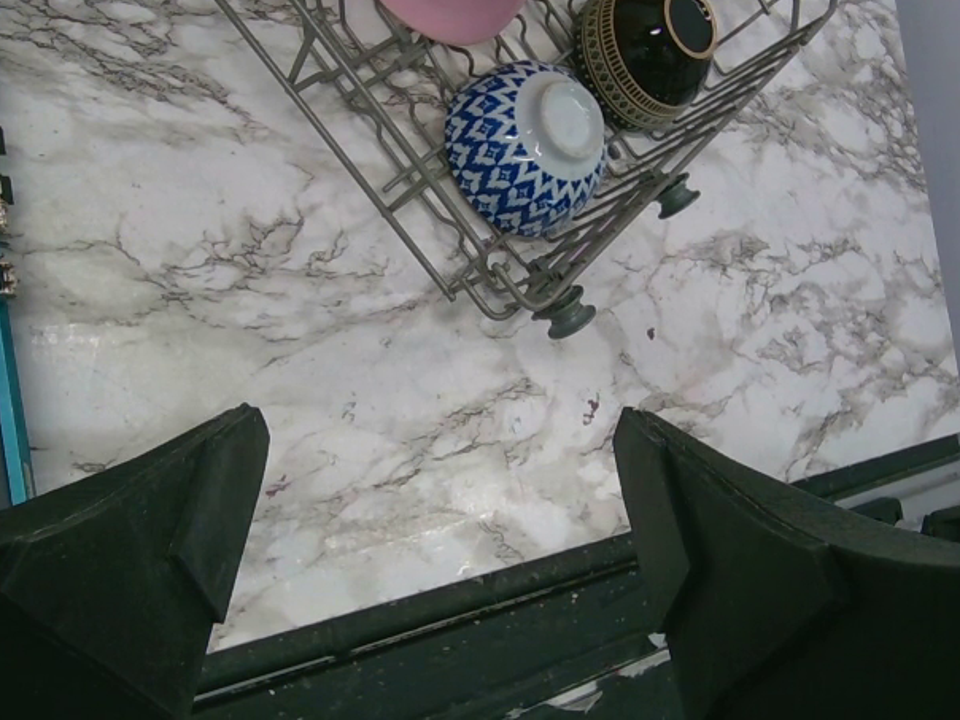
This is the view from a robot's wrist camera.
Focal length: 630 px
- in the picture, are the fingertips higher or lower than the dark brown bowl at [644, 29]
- lower
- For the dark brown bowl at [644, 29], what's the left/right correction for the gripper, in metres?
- right 0.128 m
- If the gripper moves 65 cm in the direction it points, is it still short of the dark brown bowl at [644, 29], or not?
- no
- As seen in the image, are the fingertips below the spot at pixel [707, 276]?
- yes
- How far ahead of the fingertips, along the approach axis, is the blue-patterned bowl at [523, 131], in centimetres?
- 25.5 cm
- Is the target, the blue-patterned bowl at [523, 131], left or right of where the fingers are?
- right
